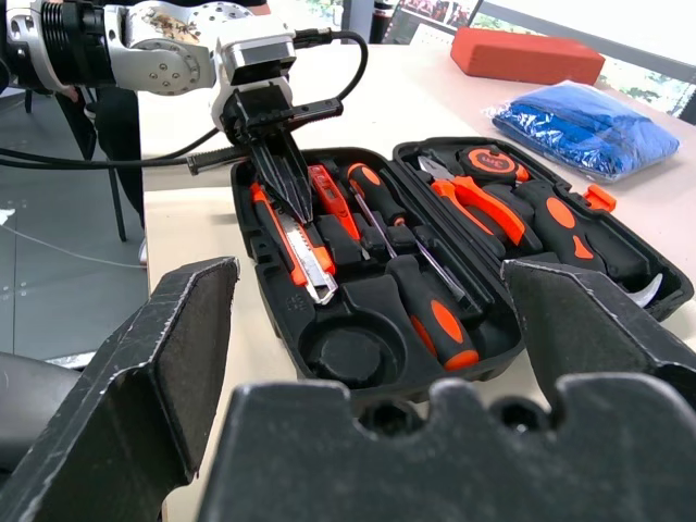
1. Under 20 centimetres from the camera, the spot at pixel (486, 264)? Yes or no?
No.
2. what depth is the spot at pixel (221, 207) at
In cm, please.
34.7
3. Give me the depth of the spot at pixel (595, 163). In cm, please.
45.3
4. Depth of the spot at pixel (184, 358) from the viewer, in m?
0.067
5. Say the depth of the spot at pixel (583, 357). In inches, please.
2.8
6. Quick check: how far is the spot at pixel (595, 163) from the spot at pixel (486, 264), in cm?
25.7
